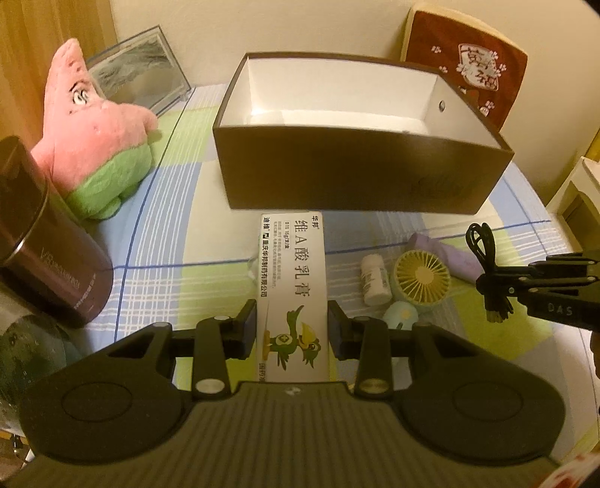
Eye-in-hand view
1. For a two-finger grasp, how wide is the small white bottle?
28 millimetres
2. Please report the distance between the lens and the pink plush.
246 millimetres
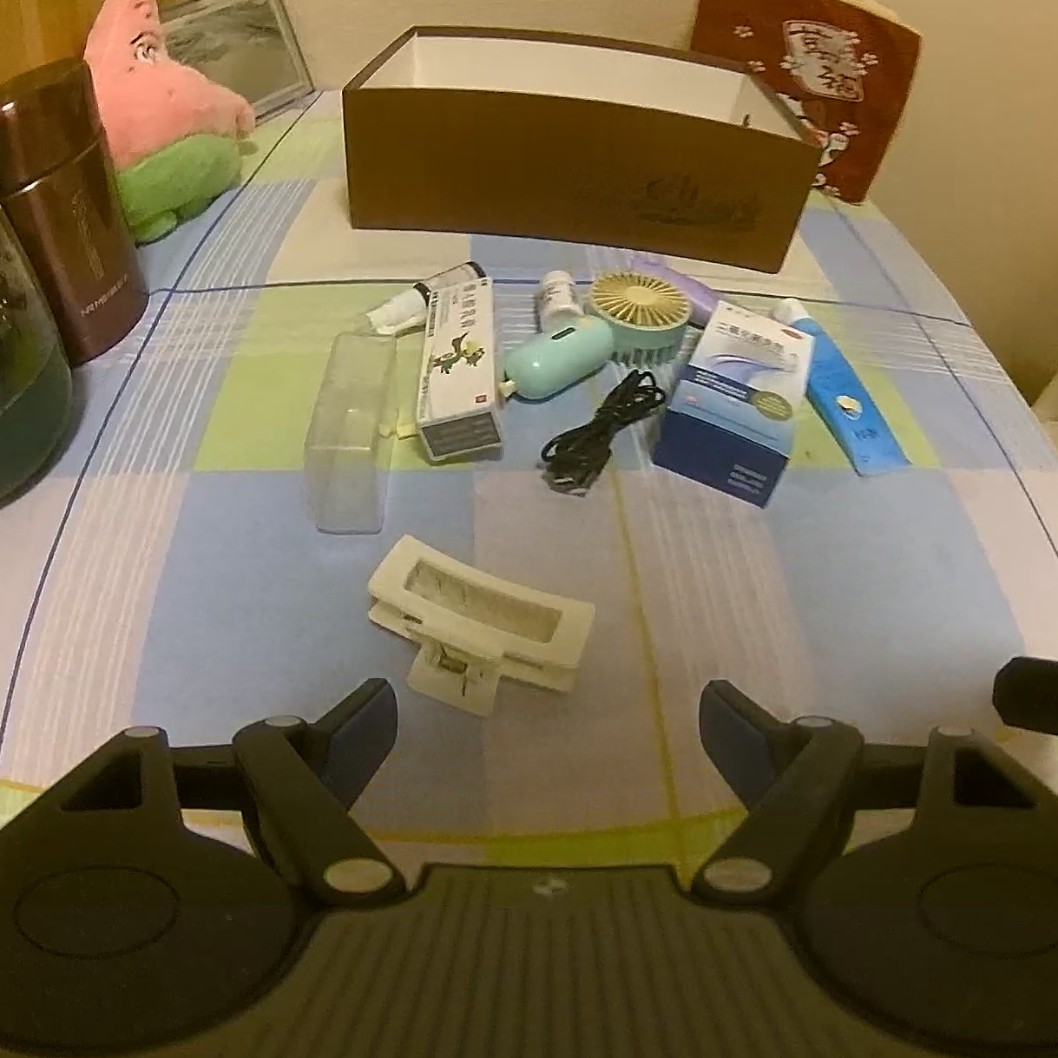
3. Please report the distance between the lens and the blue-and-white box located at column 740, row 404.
308 millimetres
